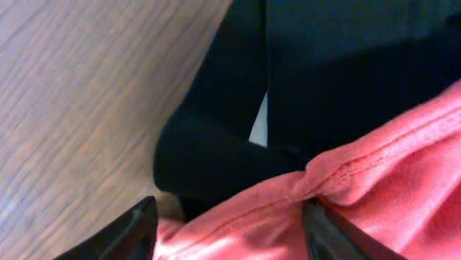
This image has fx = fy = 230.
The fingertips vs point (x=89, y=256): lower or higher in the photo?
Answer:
higher
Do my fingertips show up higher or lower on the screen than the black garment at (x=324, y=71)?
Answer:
lower
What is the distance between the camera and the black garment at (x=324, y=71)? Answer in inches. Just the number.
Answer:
4.4
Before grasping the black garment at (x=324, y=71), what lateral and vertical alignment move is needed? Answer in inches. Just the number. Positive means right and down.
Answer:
(1.8, -2.0)
